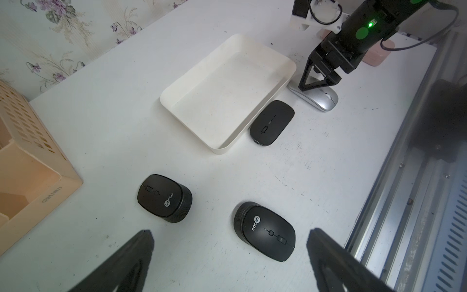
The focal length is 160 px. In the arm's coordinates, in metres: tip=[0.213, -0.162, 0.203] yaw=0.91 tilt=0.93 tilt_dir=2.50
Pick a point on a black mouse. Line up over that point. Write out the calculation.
Black mouse: at (261, 228)
Going straight down, the gripper lands at: (234, 233)
Offset right in the picture ≈ 0.041 m
Offset up in the picture ≈ 0.006 m
Picture right, in the arm's axes = (cos(yaw), sin(yaw)) = (cos(0.91), sin(0.91)) = (0.614, 0.790)
Picture up, in the arm's axes = (-sin(yaw), cos(yaw)) = (-0.790, 0.614)
Move = offset right * picture right + offset up * picture up = 0.041 * (0.614, 0.790) + 0.006 * (-0.790, 0.614) = (0.020, 0.036) m
New position = tip + move = (0.213, -0.162) + (0.020, 0.036) = (0.233, -0.126) m
Distance to move = sqrt(0.020^2 + 0.036^2) = 0.041 m
Lined up before the move (within 0.02 m)? 0.041 >= 0.02, so no
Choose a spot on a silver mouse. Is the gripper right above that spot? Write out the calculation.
Silver mouse: at (321, 97)
Going straight down, the gripper lands at: (234, 233)
Offset right in the picture ≈ 0.197 m
Offset up in the picture ≈ 0.250 m
Picture right, in the arm's axes = (cos(yaw), sin(yaw)) = (cos(0.91), sin(0.91)) = (0.614, 0.790)
Picture up, in the arm's axes = (-sin(yaw), cos(yaw)) = (-0.790, 0.614)
Move = offset right * picture right + offset up * picture up = 0.197 * (0.614, 0.790) + 0.250 * (-0.790, 0.614) = (-0.077, 0.309) m
New position = tip + move = (0.213, -0.162) + (-0.077, 0.309) = (0.136, 0.147) m
Distance to move = sqrt((-0.077)^2 + 0.309^2) = 0.318 m
Lined up (within 0.02 m)? 0.318 >= 0.02, so no
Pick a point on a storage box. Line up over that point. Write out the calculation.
Storage box: at (39, 178)
Going straight down, the gripper lands at: (234, 233)
Offset right in the picture ≈ -0.361 m
Offset up in the picture ≈ 0.084 m
Picture right, in the arm's axes = (cos(yaw), sin(yaw)) = (cos(0.91), sin(0.91)) = (0.614, 0.790)
Picture up, in the arm's axes = (-sin(yaw), cos(yaw)) = (-0.790, 0.614)
Move = offset right * picture right + offset up * picture up = -0.361 * (0.614, 0.790) + 0.084 * (-0.790, 0.614) = (-0.288, -0.234) m
New position = tip + move = (0.213, -0.162) + (-0.288, -0.234) = (-0.075, -0.396) m
Distance to move = sqrt((-0.288)^2 + (-0.234)^2) = 0.371 m
Lined up before the move (within 0.02 m)? 0.371 >= 0.02, so no
